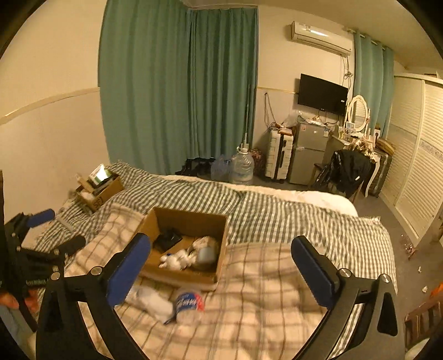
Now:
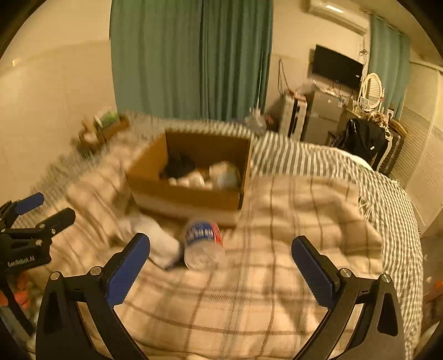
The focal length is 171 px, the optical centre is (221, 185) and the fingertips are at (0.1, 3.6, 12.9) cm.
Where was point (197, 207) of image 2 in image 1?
[184, 280]
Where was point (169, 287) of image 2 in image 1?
[167, 337]
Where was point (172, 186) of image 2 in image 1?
[164, 270]
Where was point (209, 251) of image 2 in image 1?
[193, 314]
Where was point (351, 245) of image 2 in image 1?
[307, 305]
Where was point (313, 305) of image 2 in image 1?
[267, 350]
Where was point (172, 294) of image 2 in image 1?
[169, 342]
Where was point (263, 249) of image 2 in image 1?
[235, 310]
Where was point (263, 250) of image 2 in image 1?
[234, 311]
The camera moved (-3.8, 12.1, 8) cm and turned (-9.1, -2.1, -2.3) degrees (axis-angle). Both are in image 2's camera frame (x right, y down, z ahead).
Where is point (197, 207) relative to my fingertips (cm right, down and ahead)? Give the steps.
Match in image 1: (184, 280)
Lens distortion: too large to triangulate
Depth by eye ≈ 28.9 cm
Right of the camera = (x − centre x) × depth / focal length = (197 − 221) × 28.9 / 171 = -4.1 cm
Down from the camera = (y − centre y) × depth / focal length = (207 − 185) × 28.9 / 171 = 3.7 cm
From the fingertips = (right, down, depth) − fingertips = (-4.1, 3.7, 28.9) − (0.1, 3.6, 12.9) = (-4.2, 0.1, 16.0) cm
Between the fingers? no
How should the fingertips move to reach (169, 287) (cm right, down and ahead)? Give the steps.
Match in image 1: (167, 337)
Lens distortion: too large to triangulate
Depth by eye ≈ 20.3 cm
Right of the camera ≈ -7.4 cm
Down from the camera ≈ 14.4 cm
From the fingertips = (right, down, depth) − fingertips = (-7.4, 14.4, 20.3) − (0.1, 3.6, 12.9) = (-7.5, 10.8, 7.4) cm
Between the fingers? no
